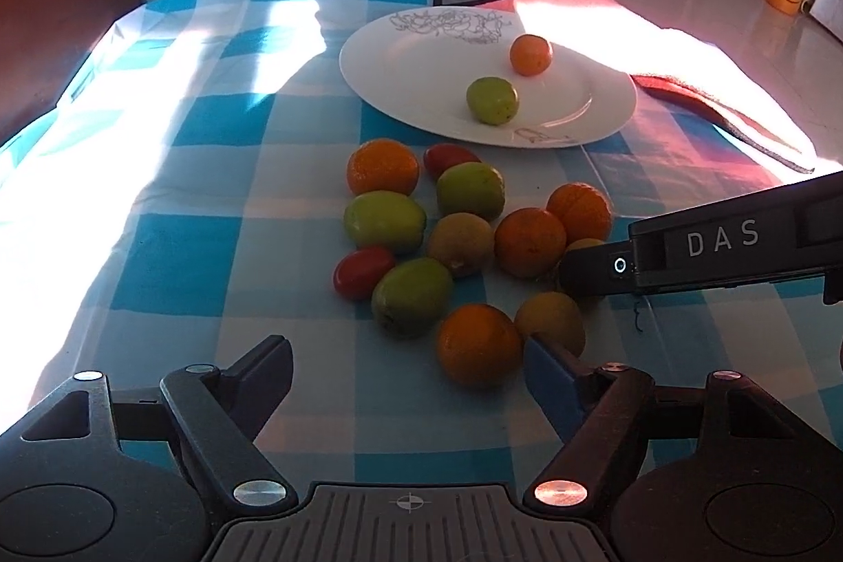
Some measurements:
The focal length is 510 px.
What width must the gripper clear to close on the green fruit at (412,296)? Roughly is fine. Approx. 34 mm.
When you look at this photo, can you tell me which of the two, the orange fruit at (477,339) or the white plate at (412,62), is positioned farther away from the camera that took it? The white plate.
Do you know how wide the orange fruit at (477,339) is? Roughly is fine. Approx. 30 mm.
Any idea how far the white plate at (412,62) is from the green fruit at (412,296)? Roughly is fine. Approx. 211 mm.
